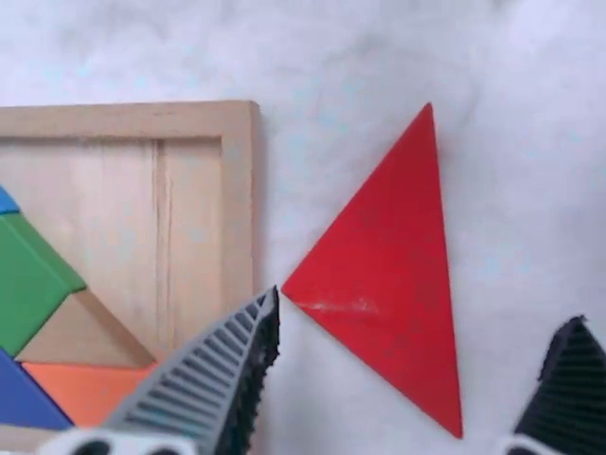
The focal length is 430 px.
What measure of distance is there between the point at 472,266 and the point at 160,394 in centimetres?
8.9

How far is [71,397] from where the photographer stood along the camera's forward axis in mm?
146

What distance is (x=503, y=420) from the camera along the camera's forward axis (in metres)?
0.126

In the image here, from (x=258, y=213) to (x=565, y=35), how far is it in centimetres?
9.8

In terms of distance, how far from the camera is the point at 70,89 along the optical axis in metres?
0.144

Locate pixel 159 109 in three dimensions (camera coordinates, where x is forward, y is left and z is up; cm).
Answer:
(13.2, 4.4, 3.7)

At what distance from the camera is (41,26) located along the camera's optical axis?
144 mm

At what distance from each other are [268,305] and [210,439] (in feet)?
0.131

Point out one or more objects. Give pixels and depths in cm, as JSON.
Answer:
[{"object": "red triangle", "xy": [393, 275], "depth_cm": 12.2}]

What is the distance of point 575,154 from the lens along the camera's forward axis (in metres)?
0.116

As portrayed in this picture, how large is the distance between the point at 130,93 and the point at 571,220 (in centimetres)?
13.8

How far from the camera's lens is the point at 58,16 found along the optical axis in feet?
0.466

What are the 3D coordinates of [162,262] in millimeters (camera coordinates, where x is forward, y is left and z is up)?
(141, 46, -11)

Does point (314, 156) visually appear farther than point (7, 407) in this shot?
No

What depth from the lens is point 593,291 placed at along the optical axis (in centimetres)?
11.8

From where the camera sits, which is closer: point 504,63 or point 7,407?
point 504,63

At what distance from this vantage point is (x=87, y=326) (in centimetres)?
14.2
